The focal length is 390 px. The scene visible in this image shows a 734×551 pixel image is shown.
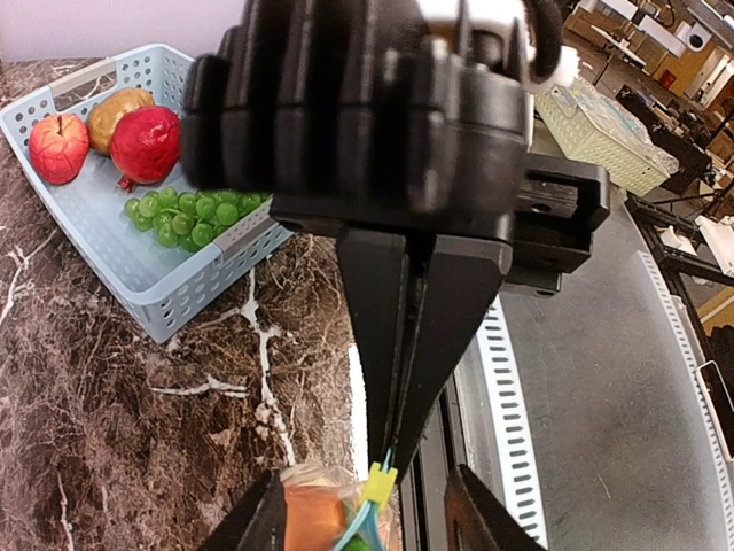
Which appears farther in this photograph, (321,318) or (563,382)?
(563,382)

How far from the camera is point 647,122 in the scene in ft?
8.07

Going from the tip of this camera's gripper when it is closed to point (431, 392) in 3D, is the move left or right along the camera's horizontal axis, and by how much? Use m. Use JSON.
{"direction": "right", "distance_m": 0.018}

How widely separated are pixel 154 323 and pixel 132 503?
0.12 meters

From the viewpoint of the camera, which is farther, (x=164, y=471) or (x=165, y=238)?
(x=165, y=238)

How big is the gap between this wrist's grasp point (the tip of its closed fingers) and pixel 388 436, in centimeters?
1.9

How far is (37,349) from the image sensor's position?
231mm

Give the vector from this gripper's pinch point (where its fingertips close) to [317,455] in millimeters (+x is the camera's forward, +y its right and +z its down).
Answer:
(162, -30, 70)

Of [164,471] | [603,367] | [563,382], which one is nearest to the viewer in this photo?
[164,471]

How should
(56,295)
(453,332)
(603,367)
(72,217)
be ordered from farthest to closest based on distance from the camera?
(603,367), (72,217), (56,295), (453,332)

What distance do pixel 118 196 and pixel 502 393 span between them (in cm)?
39.9

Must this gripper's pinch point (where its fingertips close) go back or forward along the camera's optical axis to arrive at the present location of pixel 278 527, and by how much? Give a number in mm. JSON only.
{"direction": "back", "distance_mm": 21}

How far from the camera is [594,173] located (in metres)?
0.09

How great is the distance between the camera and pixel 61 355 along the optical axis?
236 millimetres

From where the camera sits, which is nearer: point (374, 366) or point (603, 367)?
point (374, 366)

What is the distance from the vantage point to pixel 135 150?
0.29 m

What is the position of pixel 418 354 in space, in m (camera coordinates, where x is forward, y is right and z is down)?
(0.103, 0.016, 0.020)

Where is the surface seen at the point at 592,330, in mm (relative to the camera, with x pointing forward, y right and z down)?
(393, 269, 60)

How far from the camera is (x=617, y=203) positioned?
0.59m

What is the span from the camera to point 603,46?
11.677 feet

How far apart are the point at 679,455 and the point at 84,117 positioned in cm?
78.2

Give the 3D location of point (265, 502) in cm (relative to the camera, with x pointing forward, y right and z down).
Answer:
(7.3, -2.0, 4.8)

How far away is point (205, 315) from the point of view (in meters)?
0.29

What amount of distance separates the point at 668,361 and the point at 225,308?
53.9cm

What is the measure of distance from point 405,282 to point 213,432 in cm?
20.7

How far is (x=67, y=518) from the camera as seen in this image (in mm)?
176

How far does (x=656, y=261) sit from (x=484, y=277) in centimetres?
64.1
